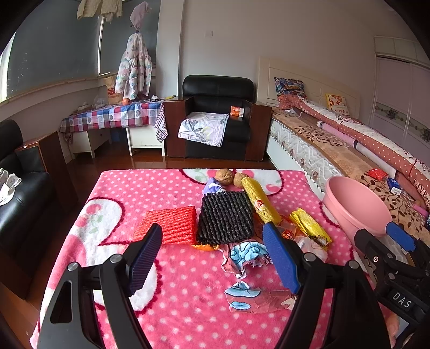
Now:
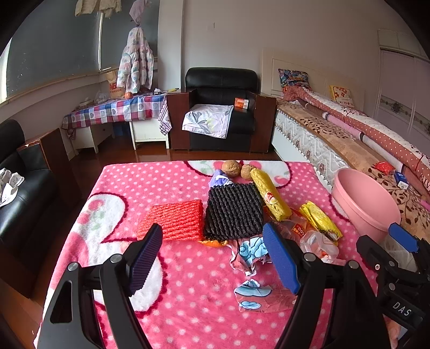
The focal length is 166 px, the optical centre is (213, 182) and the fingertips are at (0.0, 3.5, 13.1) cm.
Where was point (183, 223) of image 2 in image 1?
[177, 228]
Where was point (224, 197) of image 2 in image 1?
[216, 204]
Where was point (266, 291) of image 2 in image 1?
[256, 292]
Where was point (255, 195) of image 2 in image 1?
[246, 203]
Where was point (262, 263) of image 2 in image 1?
[252, 267]
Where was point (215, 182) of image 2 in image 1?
[209, 189]
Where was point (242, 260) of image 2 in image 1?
[233, 263]
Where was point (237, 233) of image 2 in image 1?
[228, 237]
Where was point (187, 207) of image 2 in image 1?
[181, 213]
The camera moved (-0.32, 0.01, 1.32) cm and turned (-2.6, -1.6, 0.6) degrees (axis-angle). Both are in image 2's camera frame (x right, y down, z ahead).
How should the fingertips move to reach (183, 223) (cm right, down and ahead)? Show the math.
Match in image 1: (177, 228)
Lens distortion: small
With the camera's turn undone = (177, 228) rotated by (2.6, 1.6, -0.6) degrees = (183, 220)
Parallax in y = 220 - 223 = -3 px, too small to triangulate
Depth by eye ≈ 20.0 cm
Right of the camera ≈ -3.8 cm
Down from the camera ≈ 5.1 cm
From the fingertips = (right, down, depth) - fingertips = (-3.8, 5.1, 20.0) - (0.0, 3.5, 13.1) = (-3.8, 1.6, 6.9) cm
Would closing now pinch that exact spot? no
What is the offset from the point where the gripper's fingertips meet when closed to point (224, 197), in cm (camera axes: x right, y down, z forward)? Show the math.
Match in image 1: (216, 204)
Lens distortion: small
With the camera's turn undone = (216, 204) rotated by (2.6, 1.6, -0.6) degrees = (221, 196)
Parallax in x = 221 - 224 = -3 px, too small to triangulate
Depth by eye ≈ 24.1 cm
Right of the camera = (x - centre x) · depth / focal length = (224 - 213) · 24.1 / 166 = 1.6 cm
Down from the camera = (y - centre y) · depth / focal length = (197 - 182) · 24.1 / 166 = 2.2 cm
From the fingertips = (right, down, depth) - fingertips = (1.6, 2.2, 24.1) - (0.0, 3.5, 13.1) = (1.6, -1.3, 11.0) cm
Would closing now pinch that exact spot? no
